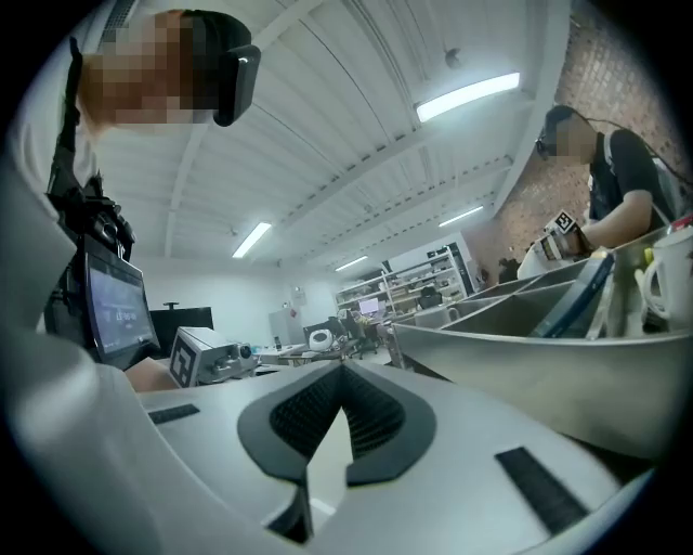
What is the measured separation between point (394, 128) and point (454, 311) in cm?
206.1

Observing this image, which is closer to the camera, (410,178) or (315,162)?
(315,162)

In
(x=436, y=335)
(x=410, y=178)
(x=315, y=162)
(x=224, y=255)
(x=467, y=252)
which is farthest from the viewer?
(x=467, y=252)

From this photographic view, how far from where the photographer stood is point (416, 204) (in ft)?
9.470

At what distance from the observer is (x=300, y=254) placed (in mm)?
4213

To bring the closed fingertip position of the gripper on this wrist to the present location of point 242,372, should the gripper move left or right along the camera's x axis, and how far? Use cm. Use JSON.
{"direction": "left", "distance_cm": 11.9}

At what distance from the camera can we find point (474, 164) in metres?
2.072

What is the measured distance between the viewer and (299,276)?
14.418ft

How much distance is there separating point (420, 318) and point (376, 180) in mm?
2454

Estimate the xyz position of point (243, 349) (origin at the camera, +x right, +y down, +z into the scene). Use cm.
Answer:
(-13.9, 10.0, 18.4)

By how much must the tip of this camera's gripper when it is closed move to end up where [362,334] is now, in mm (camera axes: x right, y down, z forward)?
(330, 1282, 3386)

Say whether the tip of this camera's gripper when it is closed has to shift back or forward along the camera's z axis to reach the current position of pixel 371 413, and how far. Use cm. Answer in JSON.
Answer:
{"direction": "back", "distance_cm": 3.4}

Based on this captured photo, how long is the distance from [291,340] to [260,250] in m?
2.079

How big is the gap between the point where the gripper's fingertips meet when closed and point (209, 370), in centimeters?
15.2

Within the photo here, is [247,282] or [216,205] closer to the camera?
[216,205]

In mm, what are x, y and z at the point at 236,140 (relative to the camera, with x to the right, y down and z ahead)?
(-1070, -1293, 1119)

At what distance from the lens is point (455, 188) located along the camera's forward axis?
2465 millimetres

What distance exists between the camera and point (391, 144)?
1641 millimetres

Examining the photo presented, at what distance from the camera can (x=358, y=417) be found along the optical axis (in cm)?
8.1

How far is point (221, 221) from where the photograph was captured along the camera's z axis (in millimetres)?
2145

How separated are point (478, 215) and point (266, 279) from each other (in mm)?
5719

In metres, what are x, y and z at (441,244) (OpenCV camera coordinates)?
(2.389, -0.767, 3.796)

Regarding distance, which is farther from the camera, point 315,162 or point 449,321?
point 315,162

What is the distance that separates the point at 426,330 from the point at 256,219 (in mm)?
2894

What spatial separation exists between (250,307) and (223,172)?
2785 mm

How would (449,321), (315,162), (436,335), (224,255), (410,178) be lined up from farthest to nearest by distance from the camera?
(224,255), (410,178), (315,162), (449,321), (436,335)

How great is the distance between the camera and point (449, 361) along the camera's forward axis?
0.198 metres
